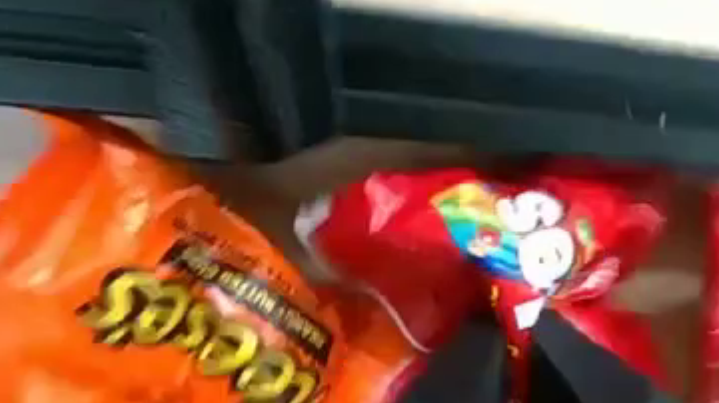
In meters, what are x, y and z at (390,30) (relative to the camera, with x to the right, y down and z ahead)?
(0.005, -0.027, 0.103)

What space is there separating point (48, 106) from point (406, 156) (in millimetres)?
57

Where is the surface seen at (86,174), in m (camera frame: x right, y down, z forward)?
(-0.039, -0.004, 0.102)

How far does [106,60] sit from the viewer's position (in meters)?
0.105

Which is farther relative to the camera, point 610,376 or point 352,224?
point 352,224

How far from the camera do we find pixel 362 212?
0.108 m

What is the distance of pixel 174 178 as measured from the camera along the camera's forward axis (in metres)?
0.105

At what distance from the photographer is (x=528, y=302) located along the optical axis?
0.101 m

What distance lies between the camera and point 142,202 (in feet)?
0.335

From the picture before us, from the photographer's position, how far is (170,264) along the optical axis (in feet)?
0.337

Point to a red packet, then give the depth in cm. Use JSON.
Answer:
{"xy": [506, 254], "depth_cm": 10.3}

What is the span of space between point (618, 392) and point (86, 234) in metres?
0.077

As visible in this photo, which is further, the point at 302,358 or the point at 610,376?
the point at 302,358

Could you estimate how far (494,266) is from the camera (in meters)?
0.102

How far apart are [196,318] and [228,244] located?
0.48 inches

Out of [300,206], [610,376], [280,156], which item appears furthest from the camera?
[300,206]

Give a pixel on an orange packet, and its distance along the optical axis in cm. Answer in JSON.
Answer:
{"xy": [154, 334], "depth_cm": 10.2}

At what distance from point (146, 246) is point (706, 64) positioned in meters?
0.100

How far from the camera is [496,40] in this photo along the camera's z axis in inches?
4.15
